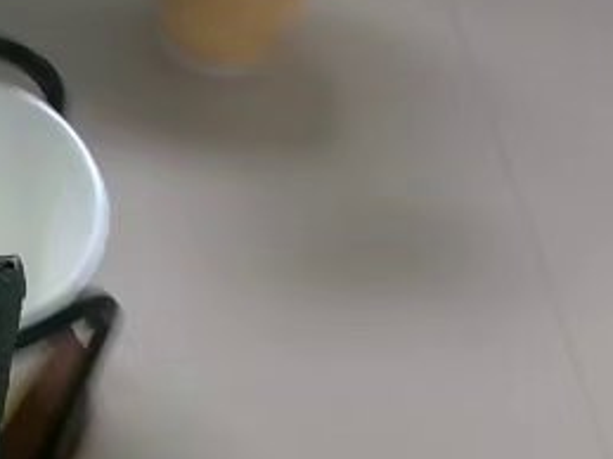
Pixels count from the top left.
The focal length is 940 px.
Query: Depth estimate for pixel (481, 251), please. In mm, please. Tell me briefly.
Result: Seen from the camera, pixel (481, 251) lies at a depth of 403 mm.
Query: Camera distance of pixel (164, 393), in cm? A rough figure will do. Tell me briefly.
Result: From where the picture was taken, pixel (164, 393) is about 32 cm away.
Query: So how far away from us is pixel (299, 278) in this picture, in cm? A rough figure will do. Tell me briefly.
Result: Measured from the camera, pixel (299, 278) is 36 cm away.
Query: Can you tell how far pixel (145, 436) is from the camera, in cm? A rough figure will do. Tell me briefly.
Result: Pixel (145, 436) is at a depth of 31 cm.
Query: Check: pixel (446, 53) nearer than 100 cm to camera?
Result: yes
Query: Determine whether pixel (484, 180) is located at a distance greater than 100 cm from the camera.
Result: no
